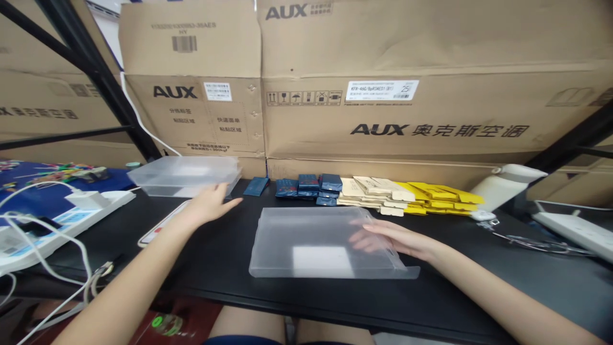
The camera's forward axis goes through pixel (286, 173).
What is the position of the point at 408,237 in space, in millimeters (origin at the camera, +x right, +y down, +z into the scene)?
(208, 144, 257)

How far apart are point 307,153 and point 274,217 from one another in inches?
10.32

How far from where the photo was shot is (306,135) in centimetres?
42.1

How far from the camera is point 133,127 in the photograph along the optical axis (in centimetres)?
45.1

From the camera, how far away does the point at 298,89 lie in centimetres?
35.8

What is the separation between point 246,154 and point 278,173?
0.140 m

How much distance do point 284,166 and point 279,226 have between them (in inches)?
10.70

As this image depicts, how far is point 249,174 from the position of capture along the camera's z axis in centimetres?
55.9

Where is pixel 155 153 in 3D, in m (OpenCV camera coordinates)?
(-0.460, -0.091, 0.530)

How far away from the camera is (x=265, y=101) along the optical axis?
0.386 metres

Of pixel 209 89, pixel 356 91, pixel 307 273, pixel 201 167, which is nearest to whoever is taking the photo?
pixel 307 273

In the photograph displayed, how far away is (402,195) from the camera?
15.03 inches

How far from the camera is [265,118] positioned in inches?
16.17

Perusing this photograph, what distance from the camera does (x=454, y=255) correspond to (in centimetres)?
23.5

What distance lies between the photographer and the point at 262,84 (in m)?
0.362

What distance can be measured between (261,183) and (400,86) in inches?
18.78

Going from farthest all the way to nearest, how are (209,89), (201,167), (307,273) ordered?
(201,167) > (209,89) > (307,273)

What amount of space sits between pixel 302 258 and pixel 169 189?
45.6 cm

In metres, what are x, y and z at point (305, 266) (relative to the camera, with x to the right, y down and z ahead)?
(0.032, 0.213, 0.261)

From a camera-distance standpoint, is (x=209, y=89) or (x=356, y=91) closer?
(x=356, y=91)

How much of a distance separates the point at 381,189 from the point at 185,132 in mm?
606

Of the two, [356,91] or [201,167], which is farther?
[201,167]
